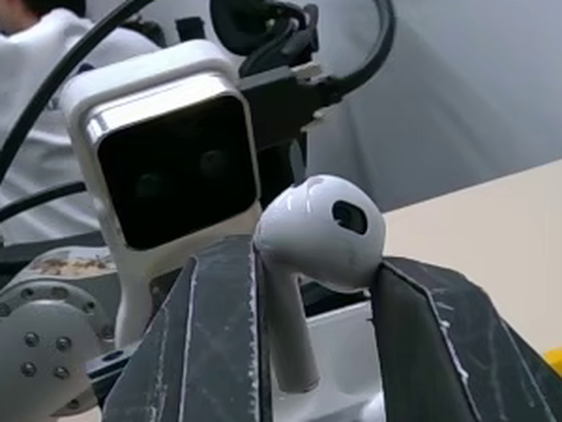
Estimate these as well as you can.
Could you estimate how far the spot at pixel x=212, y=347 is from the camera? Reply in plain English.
Maybe 69 millimeters.
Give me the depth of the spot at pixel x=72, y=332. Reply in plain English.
Approximately 259 millimeters.
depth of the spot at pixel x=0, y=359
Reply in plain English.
About 262 millimeters from the camera.
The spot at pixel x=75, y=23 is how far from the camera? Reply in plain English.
It's 1141 millimeters away.
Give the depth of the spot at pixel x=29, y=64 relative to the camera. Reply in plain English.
Looks like 1108 millimeters.
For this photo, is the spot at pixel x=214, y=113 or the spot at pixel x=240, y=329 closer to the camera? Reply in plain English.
The spot at pixel x=240, y=329.
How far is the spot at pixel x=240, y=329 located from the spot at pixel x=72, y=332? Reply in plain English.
I get 203 millimeters.
